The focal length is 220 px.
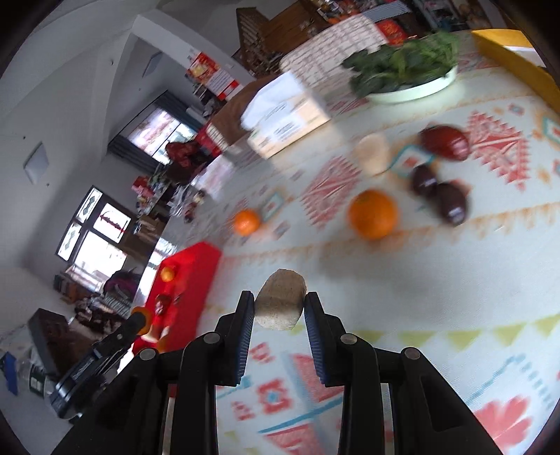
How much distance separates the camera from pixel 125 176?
4316 mm

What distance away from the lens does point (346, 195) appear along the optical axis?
7.76 inches

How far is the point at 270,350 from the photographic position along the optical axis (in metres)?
0.166

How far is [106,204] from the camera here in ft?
12.796

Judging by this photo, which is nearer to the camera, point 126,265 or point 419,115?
point 419,115

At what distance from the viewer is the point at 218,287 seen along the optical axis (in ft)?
0.914

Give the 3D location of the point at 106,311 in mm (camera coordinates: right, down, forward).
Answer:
(-2931, 1202, 2724)

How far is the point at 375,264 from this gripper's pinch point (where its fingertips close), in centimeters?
7.3

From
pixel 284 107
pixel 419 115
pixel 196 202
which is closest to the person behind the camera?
pixel 419 115

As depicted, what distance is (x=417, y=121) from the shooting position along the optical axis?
169mm

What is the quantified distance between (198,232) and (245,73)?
265.9 cm

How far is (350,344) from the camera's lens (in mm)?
72

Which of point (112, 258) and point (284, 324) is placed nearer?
point (284, 324)

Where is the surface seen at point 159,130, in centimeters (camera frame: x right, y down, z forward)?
(-348.9, -334.7, 512.0)

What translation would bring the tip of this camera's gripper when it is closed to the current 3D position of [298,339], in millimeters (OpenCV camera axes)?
(16, 39, 25)

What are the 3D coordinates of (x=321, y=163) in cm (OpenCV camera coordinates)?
(5.7, -9.9, 25.5)

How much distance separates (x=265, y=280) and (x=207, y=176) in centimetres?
63.7

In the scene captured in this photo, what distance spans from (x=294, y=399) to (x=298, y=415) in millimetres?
14

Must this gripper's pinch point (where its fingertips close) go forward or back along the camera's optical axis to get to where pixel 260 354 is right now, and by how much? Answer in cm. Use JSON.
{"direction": "forward", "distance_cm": 4.2}

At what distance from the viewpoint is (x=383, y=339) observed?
11.1cm

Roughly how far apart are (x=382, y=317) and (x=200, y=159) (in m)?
3.933

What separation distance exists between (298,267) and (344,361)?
0.131m

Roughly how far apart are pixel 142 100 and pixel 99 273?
5.008 metres

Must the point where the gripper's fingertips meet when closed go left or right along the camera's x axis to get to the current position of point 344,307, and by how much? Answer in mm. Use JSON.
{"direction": "right", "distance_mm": 47}

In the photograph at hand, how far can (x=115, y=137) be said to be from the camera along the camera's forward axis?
410.5 centimetres

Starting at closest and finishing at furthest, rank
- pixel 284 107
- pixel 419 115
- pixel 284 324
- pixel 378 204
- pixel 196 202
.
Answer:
1. pixel 284 324
2. pixel 378 204
3. pixel 419 115
4. pixel 284 107
5. pixel 196 202

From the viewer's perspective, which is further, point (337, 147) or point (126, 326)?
point (337, 147)
